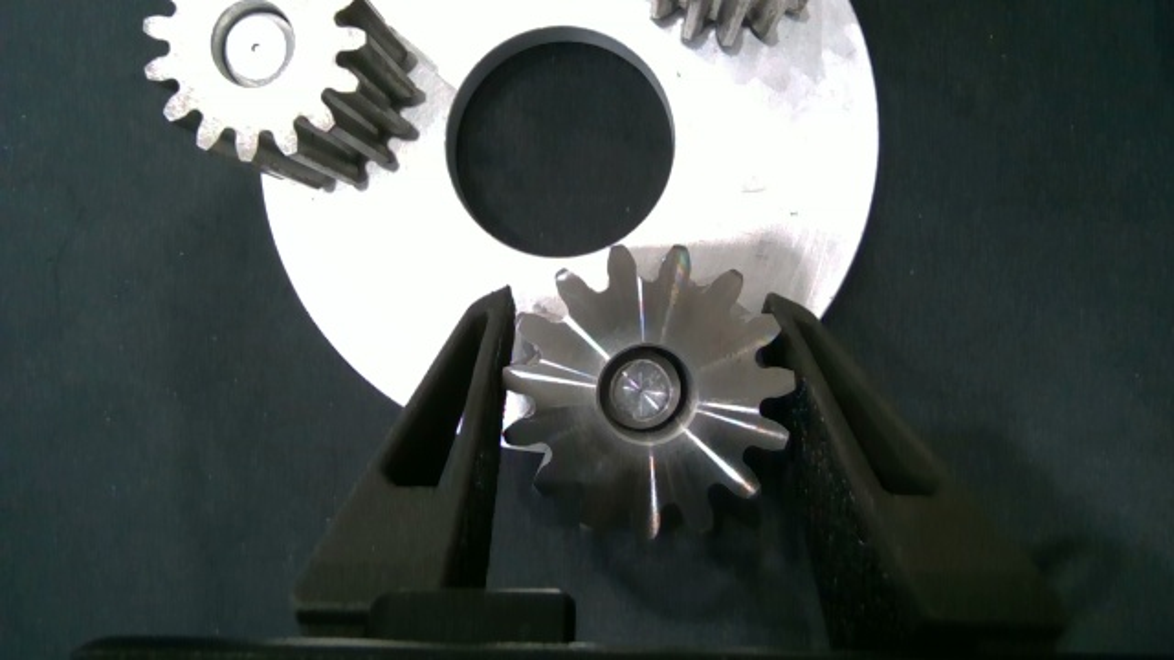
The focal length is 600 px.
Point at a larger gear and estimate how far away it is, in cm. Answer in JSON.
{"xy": [642, 376], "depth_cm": 10.1}
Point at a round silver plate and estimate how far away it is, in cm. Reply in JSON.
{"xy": [393, 257], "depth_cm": 13.8}
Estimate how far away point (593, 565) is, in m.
0.143
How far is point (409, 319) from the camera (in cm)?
13.8
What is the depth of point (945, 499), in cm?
7.6
